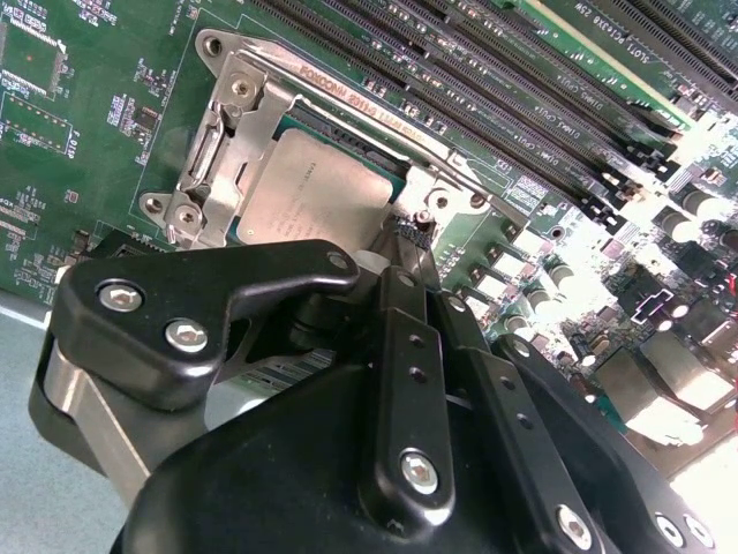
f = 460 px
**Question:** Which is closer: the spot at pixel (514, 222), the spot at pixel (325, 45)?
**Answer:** spot at pixel (325, 45)

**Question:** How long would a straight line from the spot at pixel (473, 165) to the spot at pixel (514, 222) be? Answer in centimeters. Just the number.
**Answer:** 2.6

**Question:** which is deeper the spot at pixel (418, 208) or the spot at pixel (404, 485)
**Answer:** spot at pixel (418, 208)

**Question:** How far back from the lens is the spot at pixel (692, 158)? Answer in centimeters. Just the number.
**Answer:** 13.9

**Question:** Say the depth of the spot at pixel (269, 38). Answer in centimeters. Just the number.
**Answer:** 12.9

